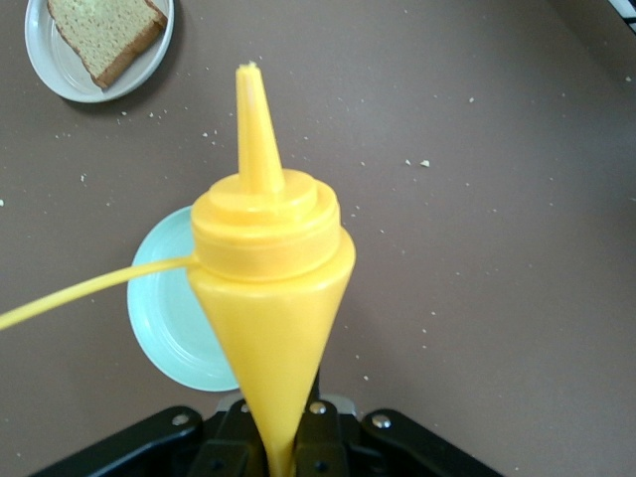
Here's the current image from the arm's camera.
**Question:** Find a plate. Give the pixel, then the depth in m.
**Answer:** [47, 69], 0.467 m

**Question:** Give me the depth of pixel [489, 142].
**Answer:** 0.381 m

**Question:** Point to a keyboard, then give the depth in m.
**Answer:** keyboard not visible

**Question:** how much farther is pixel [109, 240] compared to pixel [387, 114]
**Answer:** 0.061 m

